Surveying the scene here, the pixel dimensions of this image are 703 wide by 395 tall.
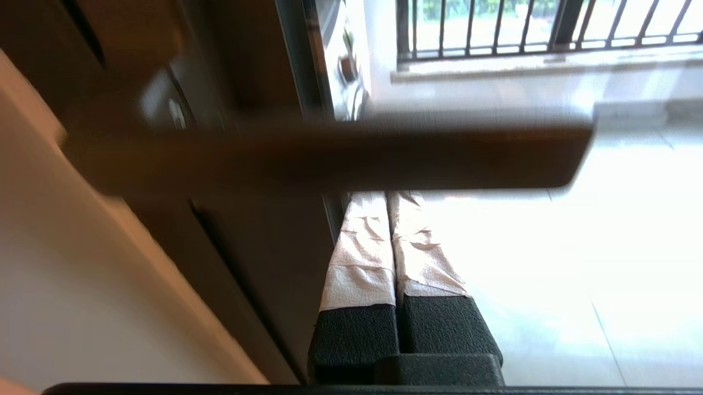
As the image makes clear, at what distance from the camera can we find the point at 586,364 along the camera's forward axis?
1052 mm

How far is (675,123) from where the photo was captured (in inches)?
71.66

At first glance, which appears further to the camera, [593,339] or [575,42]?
[575,42]

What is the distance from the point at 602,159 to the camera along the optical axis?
5.662 feet

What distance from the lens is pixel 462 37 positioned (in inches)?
75.71

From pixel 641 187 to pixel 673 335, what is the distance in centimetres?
73.1

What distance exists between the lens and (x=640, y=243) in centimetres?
135.2

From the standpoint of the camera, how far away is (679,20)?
1.734m

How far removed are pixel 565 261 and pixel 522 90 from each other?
995 millimetres

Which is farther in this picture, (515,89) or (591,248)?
(515,89)

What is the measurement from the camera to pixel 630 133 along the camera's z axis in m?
1.824

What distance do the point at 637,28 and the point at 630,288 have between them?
1381 millimetres

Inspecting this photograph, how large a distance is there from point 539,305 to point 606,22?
1.520 meters

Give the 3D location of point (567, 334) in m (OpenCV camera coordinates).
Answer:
(0.683, 0.421, 1.129)

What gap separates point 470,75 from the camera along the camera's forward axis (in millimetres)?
1942

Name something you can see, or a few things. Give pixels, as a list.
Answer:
- dark bar handle [330, 156]

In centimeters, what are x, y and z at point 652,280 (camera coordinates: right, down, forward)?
(104.4, 27.2, 123.1)
